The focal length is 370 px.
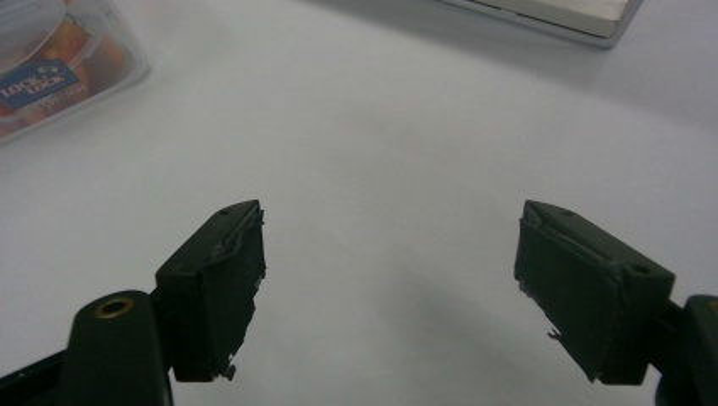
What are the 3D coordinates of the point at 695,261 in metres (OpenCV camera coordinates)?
(0.130, 0.023, 0.141)

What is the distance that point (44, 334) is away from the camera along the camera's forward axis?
0.148 metres

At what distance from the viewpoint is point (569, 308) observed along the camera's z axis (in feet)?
0.250

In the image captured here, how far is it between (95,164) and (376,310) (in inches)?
6.43

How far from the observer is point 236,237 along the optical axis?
8.1cm

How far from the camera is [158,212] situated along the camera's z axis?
17.3cm

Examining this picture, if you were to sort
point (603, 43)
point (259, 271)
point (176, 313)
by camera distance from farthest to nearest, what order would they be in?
1. point (603, 43)
2. point (259, 271)
3. point (176, 313)

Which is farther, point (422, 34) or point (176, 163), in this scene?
point (422, 34)

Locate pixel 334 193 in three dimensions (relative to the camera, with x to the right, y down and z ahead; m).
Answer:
(-0.011, -0.004, 0.171)

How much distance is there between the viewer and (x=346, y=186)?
0.568 ft

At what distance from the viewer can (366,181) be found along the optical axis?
0.569ft

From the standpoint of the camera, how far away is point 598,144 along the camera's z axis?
172mm

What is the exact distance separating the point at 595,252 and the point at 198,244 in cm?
7.8

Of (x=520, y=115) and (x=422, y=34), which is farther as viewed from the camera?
(x=422, y=34)

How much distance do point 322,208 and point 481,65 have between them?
0.122 meters

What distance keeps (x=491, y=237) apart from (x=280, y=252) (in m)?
0.090

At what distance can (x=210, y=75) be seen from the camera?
0.219 m
